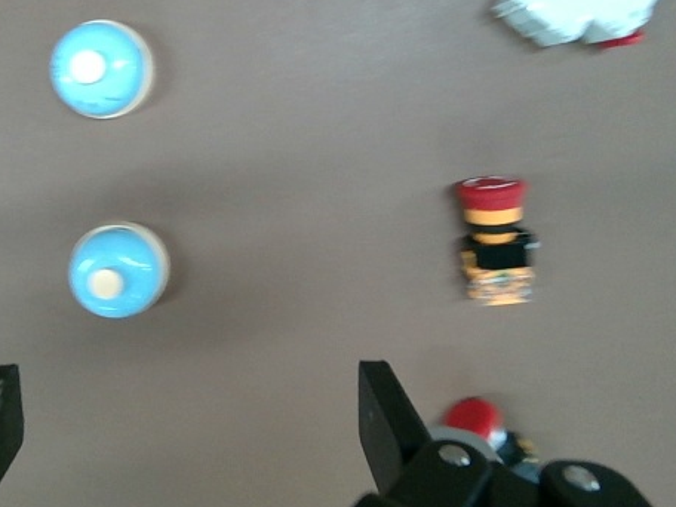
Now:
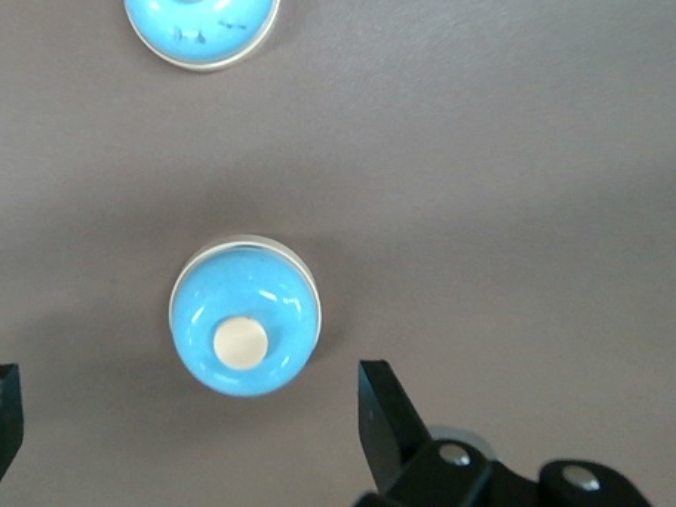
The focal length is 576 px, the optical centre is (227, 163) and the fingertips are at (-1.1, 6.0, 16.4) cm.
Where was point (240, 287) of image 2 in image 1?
[109, 254]
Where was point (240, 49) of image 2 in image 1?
[120, 110]
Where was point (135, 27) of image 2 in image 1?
[57, 94]
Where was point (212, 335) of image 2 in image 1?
[92, 280]
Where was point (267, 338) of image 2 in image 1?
[123, 282]
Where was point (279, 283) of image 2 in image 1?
[135, 252]
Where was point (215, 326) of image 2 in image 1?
[93, 275]
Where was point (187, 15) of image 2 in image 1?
[85, 91]
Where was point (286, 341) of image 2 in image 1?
[137, 285]
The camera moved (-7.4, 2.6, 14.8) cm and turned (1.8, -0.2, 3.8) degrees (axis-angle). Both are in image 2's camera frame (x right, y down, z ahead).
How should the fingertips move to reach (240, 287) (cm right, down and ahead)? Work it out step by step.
In image 1: (109, 254)
Lens distortion: small
Corrected for the turn = (109, 254) rotated by (-1.8, 0.2, -3.8) degrees = (117, 280)
Parallax in x = 117 - 240 = -123 px
Pixels from centre = 117 - 227 = -110 px
Depth = (focal length * move right - pixels from centre * move ahead) / parallax = (576 * (-7.4) - (-110) * 14.8) / (-123) = (-4262.4 - (-1628)) / (-123) = -2634.4 / (-123) = 21.4 cm
Right of the camera = (x - centre x) * depth / focal length = (240 - 227) * 21.4 / 576 = 0.5 cm
Down from the camera = (y - centre y) * depth / focal length = (287 - 163) * 21.4 / 576 = 4.6 cm
From the fingertips = (right, down, depth) - fingertips = (0.5, 4.6, 21.4) - (-1.1, 6.0, 16.4) = (1.6, -1.4, 5.0) cm
Between the fingers? no
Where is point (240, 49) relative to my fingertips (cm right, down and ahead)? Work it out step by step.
In image 1: (120, 110)
Lens distortion: small
Corrected for the turn = (120, 110) rotated by (-1.8, 0.2, -3.8) degrees = (120, 135)
Parallax in x = 120 - 240 = -120 px
Pixels from centre = 120 - 227 = -107 px
Depth = (focal length * move right - pixels from centre * move ahead) / parallax = (576 * (-7.4) - (-107) * 14.8) / (-120) = (-4262.4 - (-1583.6)) / (-120) = -2678.8 / (-120) = 22.3 cm
Right of the camera = (x - centre x) * depth / focal length = (240 - 227) * 22.3 / 576 = 0.5 cm
Down from the camera = (y - centre y) * depth / focal length = (49 - 163) * 22.3 / 576 = -4.4 cm
From the fingertips = (right, down, depth) - fingertips = (0.5, -4.4, 22.3) - (-1.1, 6.0, 16.4) = (1.6, -10.4, 5.9) cm
Between the fingers? no
